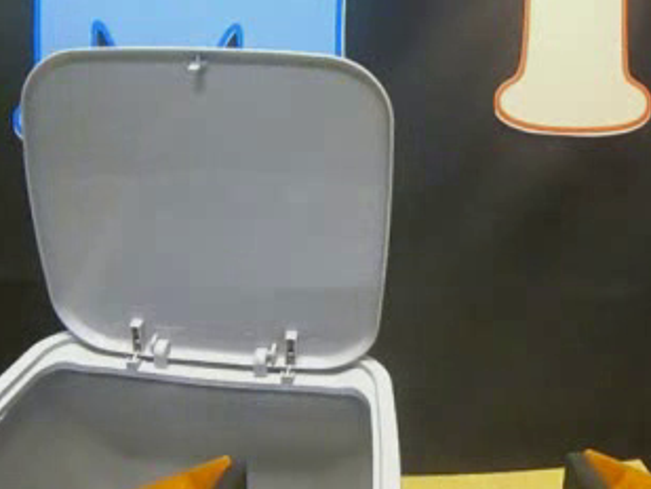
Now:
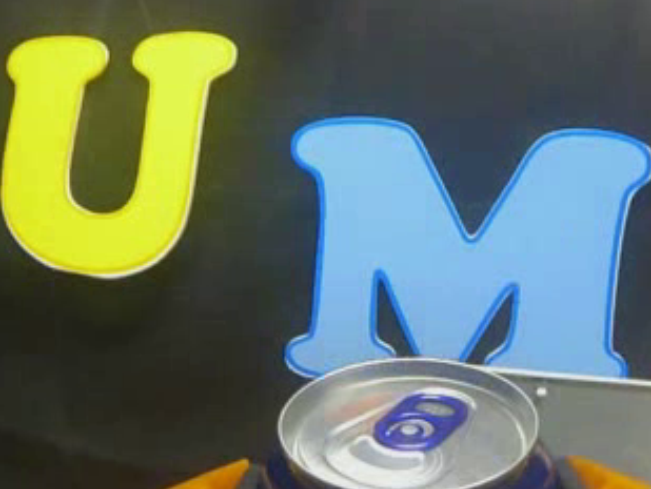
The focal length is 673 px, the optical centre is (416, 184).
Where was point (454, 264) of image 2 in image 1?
[173, 9]
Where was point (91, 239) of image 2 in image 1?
out of view
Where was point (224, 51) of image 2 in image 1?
out of view
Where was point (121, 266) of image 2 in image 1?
out of view
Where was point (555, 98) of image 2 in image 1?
out of view
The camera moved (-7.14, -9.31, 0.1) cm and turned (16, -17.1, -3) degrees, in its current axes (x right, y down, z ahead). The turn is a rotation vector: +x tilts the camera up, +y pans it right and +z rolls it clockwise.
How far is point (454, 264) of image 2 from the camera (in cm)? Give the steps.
Same point in image 1: (173, 9)
Lens distortion: too large to triangulate
Depth by eye ≈ 61.6 cm
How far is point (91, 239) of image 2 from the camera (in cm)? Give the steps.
Same point in image 1: out of view, so can't triangulate
Depth by eye ≈ 65.1 cm
